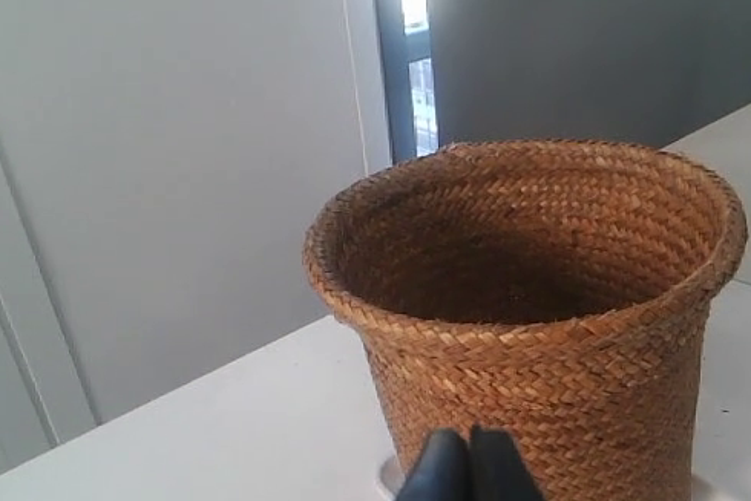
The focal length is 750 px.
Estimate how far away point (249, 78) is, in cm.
109.4
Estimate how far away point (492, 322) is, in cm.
60.0
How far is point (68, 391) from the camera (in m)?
1.044
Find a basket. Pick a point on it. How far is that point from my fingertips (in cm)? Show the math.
Where the fingertips would meet: pixel (467, 484), depth ≈ 12.0 cm
Basket: pixel (526, 285), depth ≈ 58.7 cm
Ahead = object depth - fingertip depth = 58.7 - 12.0 = 46.7 cm
Right of the fingertips ≈ 5.2 cm
Down from the fingertips ≈ -3.0 cm
Straight-line distance = sqrt(ahead^2 + right^2 + down^2) = sqrt(46.7^2 + 5.2^2 + (-3.0)^2) = 47.1 cm
